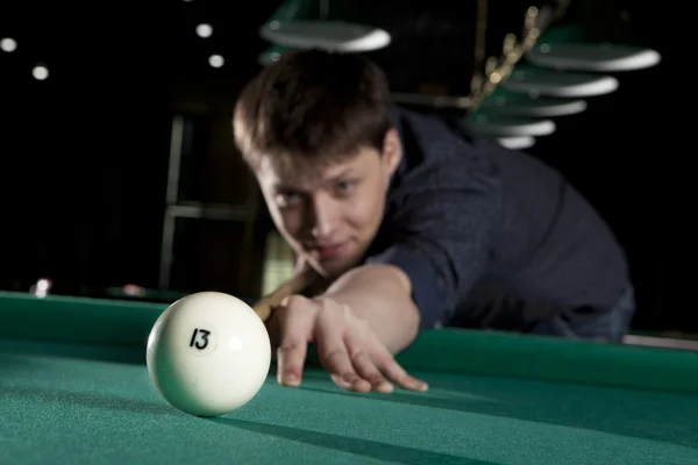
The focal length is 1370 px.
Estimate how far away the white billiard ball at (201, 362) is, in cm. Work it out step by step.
Endpoints: (208, 291), (208, 416)
True span ≈ 8.8 cm
Span in the image = 416 - 291 = 125 px
Distance = focal length · true span / span in the image = 1370 · 8.8 / 125 = 96.4 cm
